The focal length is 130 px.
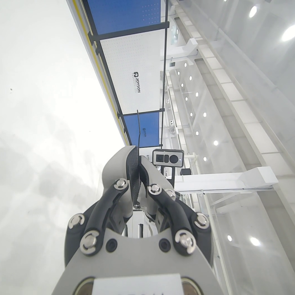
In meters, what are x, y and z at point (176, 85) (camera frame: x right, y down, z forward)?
(1.439, -3.114, 6.736)

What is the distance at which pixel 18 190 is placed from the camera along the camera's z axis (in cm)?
14.7

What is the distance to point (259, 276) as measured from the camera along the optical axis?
117.97 inches

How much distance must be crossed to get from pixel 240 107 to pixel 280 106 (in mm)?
916

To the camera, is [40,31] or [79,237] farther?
[40,31]

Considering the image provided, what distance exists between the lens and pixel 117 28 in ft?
5.457

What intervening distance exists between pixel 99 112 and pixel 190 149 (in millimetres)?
5771

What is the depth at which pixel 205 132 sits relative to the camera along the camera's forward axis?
5.217 meters

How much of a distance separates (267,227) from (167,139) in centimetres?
416.4

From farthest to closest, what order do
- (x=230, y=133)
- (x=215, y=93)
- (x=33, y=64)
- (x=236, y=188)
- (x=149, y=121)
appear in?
1. (x=215, y=93)
2. (x=230, y=133)
3. (x=236, y=188)
4. (x=149, y=121)
5. (x=33, y=64)

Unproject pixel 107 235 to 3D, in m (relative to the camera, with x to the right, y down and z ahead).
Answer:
(-0.022, 0.050, 0.066)

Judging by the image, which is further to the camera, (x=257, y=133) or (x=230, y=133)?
(x=230, y=133)

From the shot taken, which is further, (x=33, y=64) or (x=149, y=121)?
(x=149, y=121)

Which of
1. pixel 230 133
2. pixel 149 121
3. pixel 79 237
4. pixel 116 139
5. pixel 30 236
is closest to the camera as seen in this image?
pixel 79 237

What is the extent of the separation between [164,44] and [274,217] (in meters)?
4.431

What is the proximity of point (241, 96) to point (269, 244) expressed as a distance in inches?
161.96

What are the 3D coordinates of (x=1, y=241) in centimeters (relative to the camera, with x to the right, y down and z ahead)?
(-16.6, 10.7, 11.8)

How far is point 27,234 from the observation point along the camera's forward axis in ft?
0.488

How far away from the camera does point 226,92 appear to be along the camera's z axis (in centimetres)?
433.3

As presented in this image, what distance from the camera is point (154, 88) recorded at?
7.263 feet

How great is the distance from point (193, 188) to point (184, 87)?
16.344ft

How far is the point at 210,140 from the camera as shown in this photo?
5009 mm

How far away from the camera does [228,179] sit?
11.953 feet
